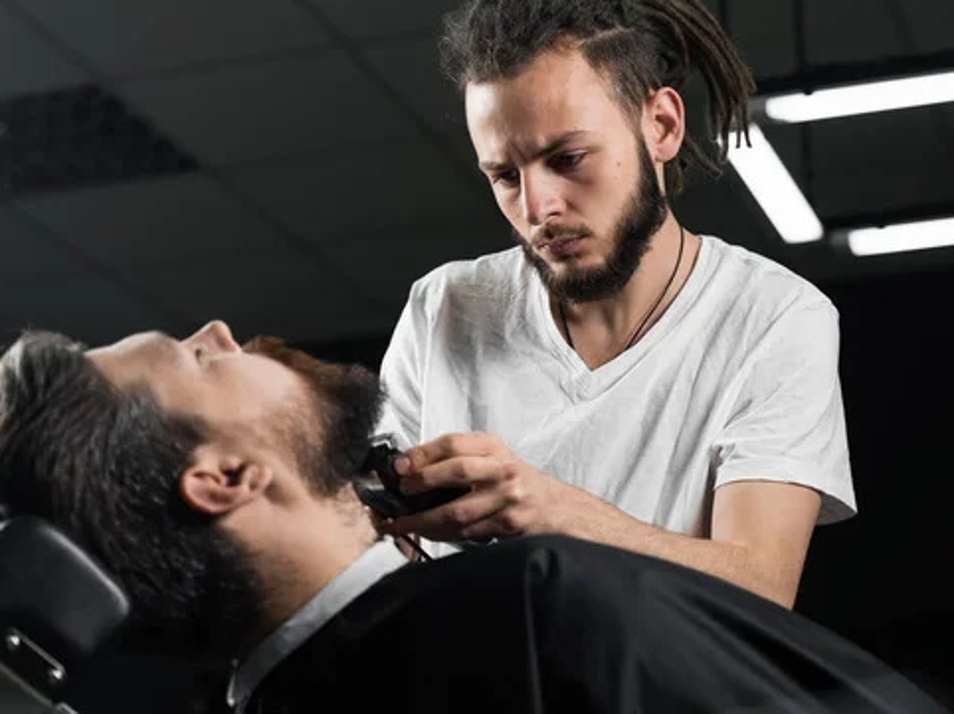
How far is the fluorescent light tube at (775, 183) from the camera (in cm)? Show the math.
Endpoints: (741, 139), (811, 242)
True size ~ 30.7 cm
Size in the image = sqrt((811 - 741)**2 + (242 - 139)**2) = 125 px
Focal length ~ 1520 px
Distance from the camera = focal length * true size / size in the image = 1520 * 30.7 / 125 = 373.3 cm
